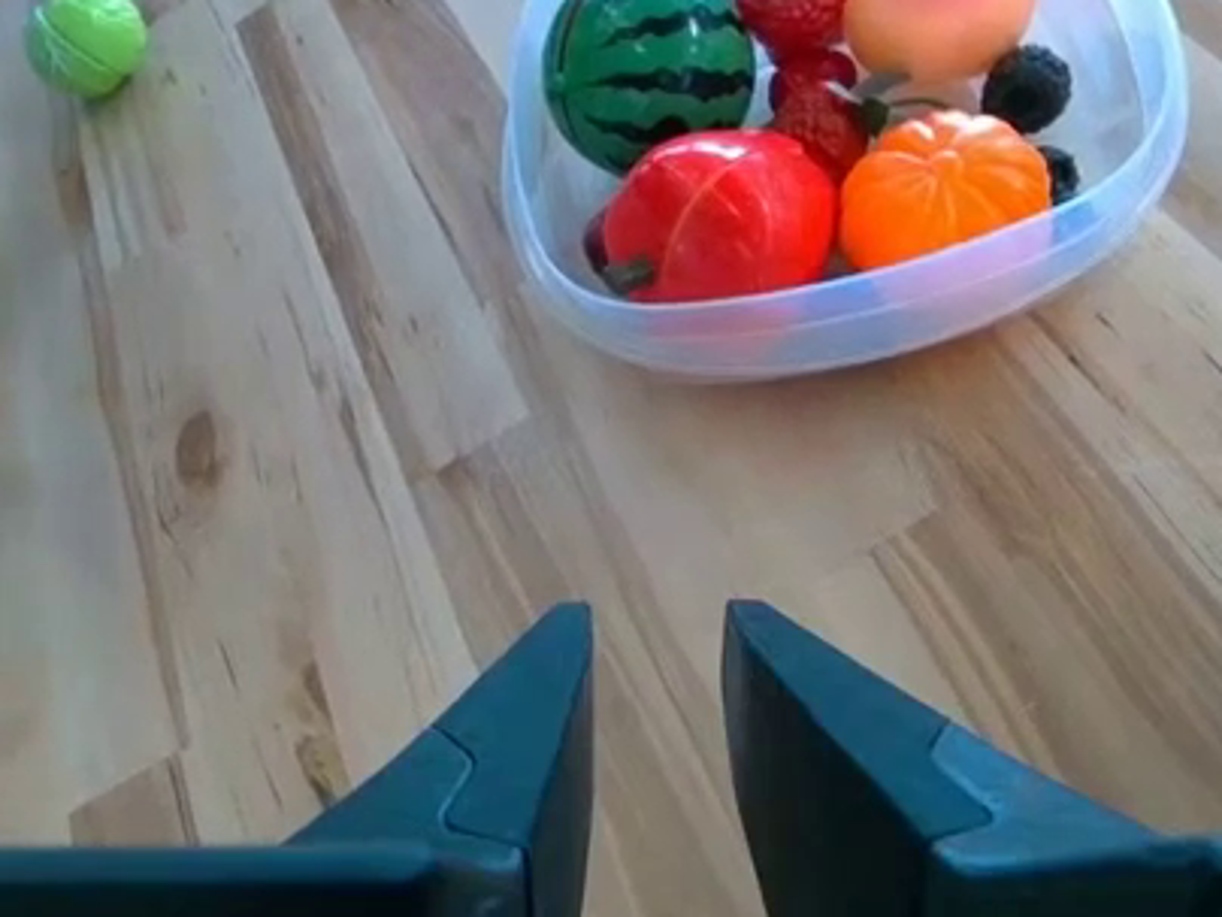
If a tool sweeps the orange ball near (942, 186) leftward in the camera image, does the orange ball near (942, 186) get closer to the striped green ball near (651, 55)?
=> yes
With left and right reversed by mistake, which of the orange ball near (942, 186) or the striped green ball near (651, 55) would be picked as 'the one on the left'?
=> the orange ball
